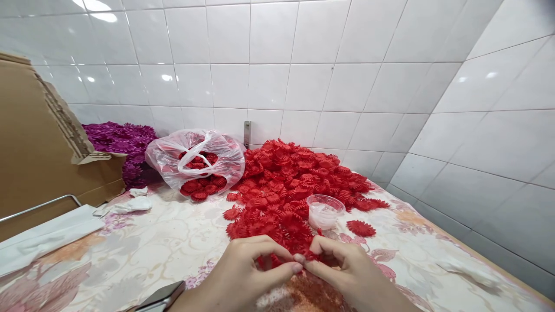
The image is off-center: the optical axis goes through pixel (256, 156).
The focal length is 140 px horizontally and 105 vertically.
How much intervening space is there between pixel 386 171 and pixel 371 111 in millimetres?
389

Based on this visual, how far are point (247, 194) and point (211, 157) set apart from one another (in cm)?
22.4

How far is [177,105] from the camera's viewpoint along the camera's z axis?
60.7 centimetres

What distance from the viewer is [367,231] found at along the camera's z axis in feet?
0.902

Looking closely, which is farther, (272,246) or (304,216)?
(304,216)

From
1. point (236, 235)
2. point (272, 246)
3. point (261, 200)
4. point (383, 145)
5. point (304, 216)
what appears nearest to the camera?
point (272, 246)

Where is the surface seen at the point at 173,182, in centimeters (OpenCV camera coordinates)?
(-21.0, 8.8, 34.8)

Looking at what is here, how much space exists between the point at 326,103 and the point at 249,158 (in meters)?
0.403

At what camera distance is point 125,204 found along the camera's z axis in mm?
327

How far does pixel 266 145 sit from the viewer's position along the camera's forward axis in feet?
1.444

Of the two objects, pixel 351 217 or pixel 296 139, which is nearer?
pixel 351 217

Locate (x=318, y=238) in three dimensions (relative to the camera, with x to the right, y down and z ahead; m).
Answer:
(0.084, 0.146, 0.185)

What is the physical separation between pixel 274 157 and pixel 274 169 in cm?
5.3

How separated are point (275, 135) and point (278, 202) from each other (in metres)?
0.384

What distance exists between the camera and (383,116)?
52.8 centimetres

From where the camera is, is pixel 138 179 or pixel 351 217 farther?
pixel 138 179

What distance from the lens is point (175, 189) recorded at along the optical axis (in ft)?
1.142

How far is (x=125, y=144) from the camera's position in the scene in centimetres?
41.4

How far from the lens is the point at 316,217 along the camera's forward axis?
10.70 inches

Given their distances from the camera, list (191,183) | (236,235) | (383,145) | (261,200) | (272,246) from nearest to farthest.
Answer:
(272,246), (236,235), (261,200), (191,183), (383,145)

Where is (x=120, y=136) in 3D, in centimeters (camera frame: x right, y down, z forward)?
(-44.5, -8.9, 45.1)

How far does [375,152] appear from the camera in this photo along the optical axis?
0.607 metres

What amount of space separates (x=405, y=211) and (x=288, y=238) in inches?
13.17
